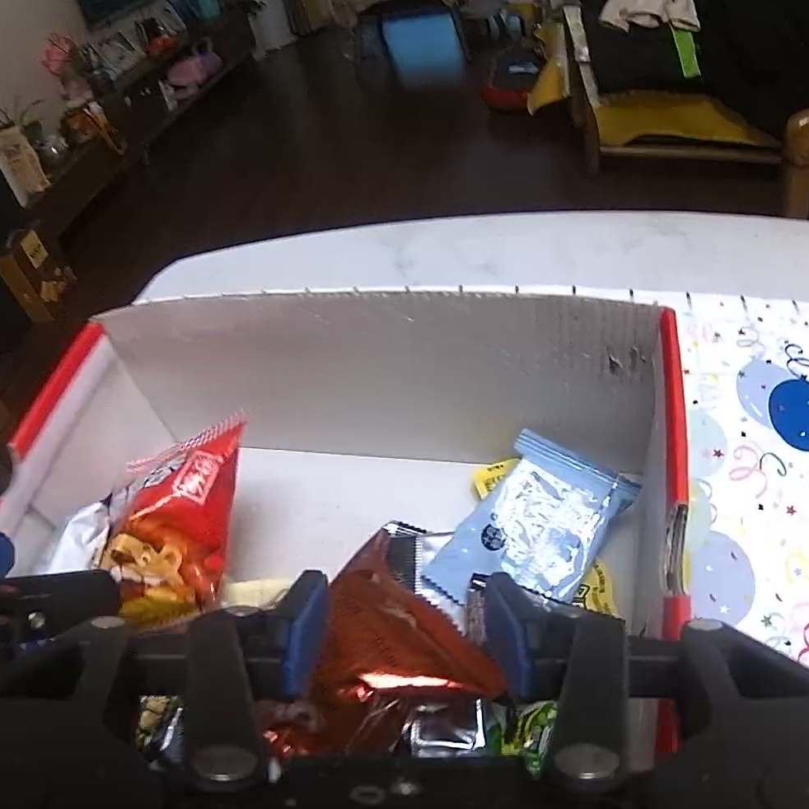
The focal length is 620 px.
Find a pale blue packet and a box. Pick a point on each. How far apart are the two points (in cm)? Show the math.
Pale blue packet: at (542, 523), depth ≈ 25.2 cm
Box: at (372, 400), depth ≈ 29.7 cm
Offset across the image ≈ 9.1 cm
Depth offset = 29.7 − 25.2 = 4.5 cm
Straight-line distance = √(offset across the image² + depth offset²) = √(9.1² + 4.5²) = 10.2 cm
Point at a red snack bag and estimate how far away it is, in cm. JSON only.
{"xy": [171, 508], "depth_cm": 23.9}
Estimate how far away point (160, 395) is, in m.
0.332
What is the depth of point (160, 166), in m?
2.651
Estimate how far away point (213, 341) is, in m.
0.291
